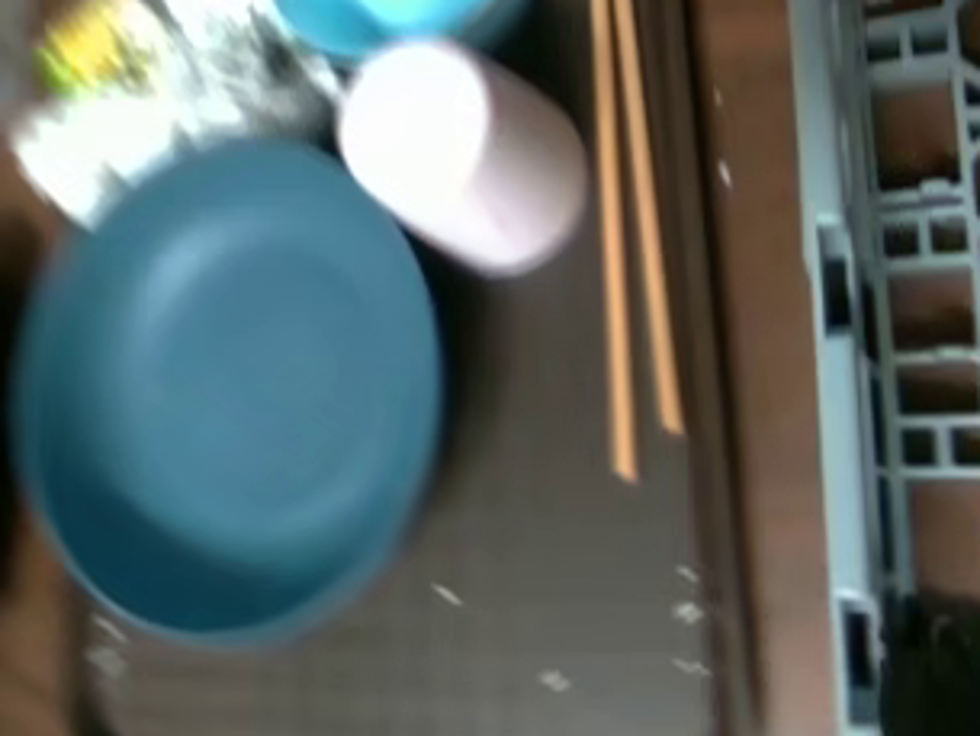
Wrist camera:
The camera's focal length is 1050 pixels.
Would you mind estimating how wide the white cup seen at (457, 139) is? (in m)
0.060m
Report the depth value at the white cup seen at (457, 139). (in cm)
33.6cm
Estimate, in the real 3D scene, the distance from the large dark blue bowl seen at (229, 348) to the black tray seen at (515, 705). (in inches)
7.5in
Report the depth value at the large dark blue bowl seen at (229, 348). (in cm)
46.7cm
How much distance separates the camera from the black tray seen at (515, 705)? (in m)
0.384m
